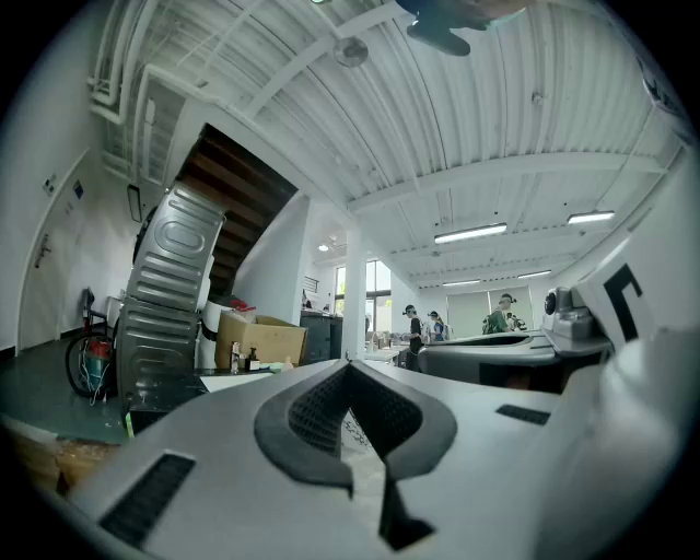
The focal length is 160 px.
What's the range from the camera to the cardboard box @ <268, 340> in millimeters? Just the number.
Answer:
1038
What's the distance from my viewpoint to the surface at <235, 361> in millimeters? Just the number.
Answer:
791
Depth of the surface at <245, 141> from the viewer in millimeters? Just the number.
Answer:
1093
